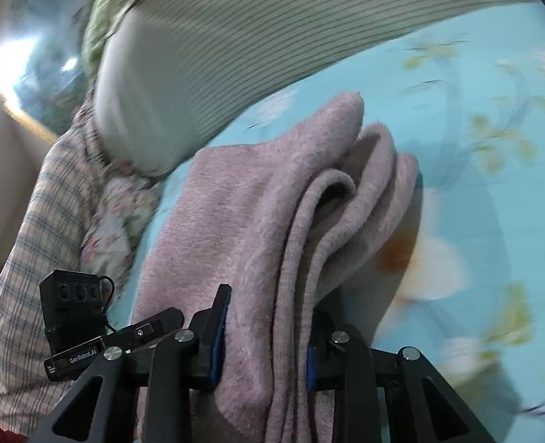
Pixel 204,421 has a depth from the camera of 65 mm.
Of pixel 119,280 and pixel 147,362, the camera is farther from pixel 119,280.
The estimated depth of pixel 365,205 from the camera is 110 mm.
The Euclidean distance from pixel 56,208 to pixel 204,421 measures 803 mm.
The real-world distance between pixel 119,280 and pixel 254,367 is approximately 760 mm.
Checking pixel 56,208 against pixel 254,367, the farther from the camera turns out to be pixel 56,208.
From the lens, pixel 453,306 is about 101 mm away.
